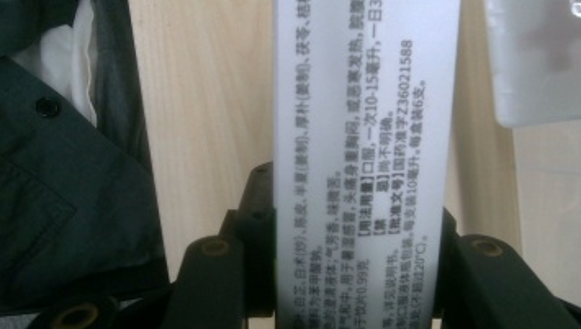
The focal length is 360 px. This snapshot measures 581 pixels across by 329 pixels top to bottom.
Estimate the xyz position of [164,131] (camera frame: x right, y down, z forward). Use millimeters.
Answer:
(-75, -19, 212)

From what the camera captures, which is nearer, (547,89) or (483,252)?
(483,252)

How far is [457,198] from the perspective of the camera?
8.56 inches

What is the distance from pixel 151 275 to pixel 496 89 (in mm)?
318

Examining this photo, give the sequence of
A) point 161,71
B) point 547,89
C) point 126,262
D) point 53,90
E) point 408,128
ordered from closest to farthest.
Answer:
point 408,128 → point 547,89 → point 161,71 → point 53,90 → point 126,262

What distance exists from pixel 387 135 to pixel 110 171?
28.7cm

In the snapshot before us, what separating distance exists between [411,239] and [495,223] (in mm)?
187

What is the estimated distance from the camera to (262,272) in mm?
76

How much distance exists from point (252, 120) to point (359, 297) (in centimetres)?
15.8

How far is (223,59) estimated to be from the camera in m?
0.209

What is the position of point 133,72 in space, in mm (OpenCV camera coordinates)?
(-131, -77, 298)

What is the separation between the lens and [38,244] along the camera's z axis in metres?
0.297

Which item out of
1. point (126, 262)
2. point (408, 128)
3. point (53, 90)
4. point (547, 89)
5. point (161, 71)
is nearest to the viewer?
point (408, 128)

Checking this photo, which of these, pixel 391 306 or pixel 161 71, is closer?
pixel 391 306

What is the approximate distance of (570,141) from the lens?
0.215 metres

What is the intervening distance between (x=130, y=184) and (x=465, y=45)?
27.2cm

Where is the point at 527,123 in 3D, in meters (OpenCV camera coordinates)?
(0.104, -0.018, 0.153)

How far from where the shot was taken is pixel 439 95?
6.1 cm

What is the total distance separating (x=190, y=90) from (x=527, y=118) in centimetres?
17.4

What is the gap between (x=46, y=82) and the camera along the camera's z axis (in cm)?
28.2

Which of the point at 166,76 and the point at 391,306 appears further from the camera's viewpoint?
the point at 166,76

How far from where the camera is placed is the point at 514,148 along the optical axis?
0.215 m

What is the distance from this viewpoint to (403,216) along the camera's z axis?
0.065 metres
